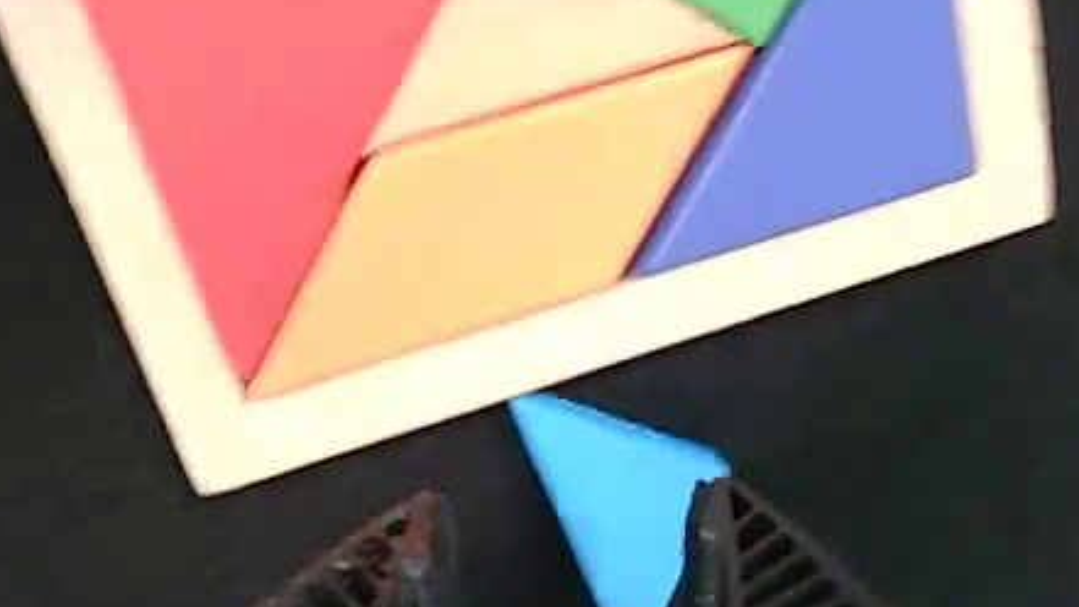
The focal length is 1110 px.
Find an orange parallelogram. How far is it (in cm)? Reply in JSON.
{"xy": [495, 219], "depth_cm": 14.2}
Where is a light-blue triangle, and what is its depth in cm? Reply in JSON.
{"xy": [617, 498], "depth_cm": 16.1}
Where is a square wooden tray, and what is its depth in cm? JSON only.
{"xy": [581, 338], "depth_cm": 15.0}
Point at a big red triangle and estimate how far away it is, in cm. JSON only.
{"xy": [241, 33], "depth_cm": 13.0}
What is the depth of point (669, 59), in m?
0.141
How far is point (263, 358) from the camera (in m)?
0.143
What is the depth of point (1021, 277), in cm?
17.1
